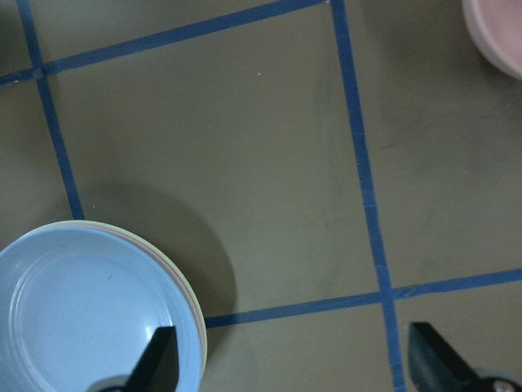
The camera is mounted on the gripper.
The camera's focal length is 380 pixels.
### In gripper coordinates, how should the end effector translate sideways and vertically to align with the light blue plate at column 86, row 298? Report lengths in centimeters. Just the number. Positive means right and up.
(-16.8, -5.2)

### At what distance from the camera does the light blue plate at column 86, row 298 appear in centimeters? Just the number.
33.4

